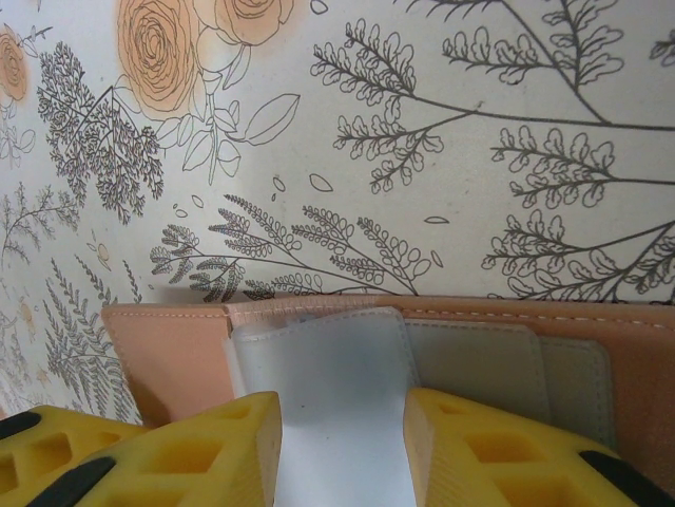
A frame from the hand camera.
> Please report the distance between the lens and the surface at (x=155, y=448).
A. 4 cm B. 11 cm C. 17 cm D. 7 cm
D.
> Please report the distance between the lens and the surface at (x=497, y=454).
A. 7 cm B. 4 cm
A.
> Please report the distance between the lens and the surface at (x=447, y=206).
A. 5 cm B. 8 cm
B.
> Please report the distance between the lens and the surface at (x=341, y=283).
A. 10 cm B. 5 cm
A.
> Please report the distance between the lens and the surface at (x=13, y=216).
A. 41 cm B. 141 cm C. 22 cm D. 76 cm
C.
> Please report the distance between the lens and the surface at (x=104, y=172).
A. 4 cm B. 15 cm C. 31 cm D. 8 cm
B.
> 7 cm — is the surface at (x=388, y=440) closer than that to the camera?
A. Yes B. No
B.
